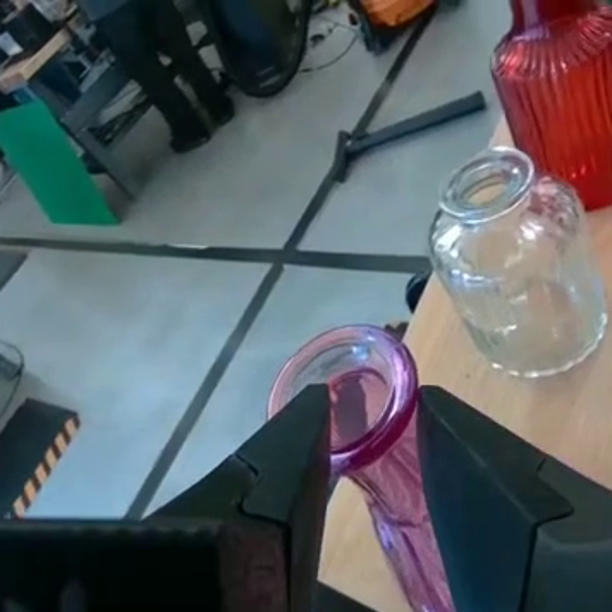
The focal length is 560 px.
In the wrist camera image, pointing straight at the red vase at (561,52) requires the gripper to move up.
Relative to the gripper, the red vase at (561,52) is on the right.
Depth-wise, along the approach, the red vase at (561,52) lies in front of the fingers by 6.6 inches.
